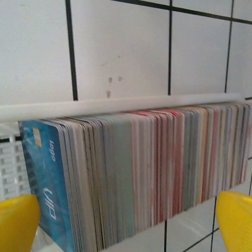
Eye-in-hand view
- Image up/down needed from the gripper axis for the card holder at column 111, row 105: up
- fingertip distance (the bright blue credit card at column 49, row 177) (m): 0.05
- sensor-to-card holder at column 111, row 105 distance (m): 0.13
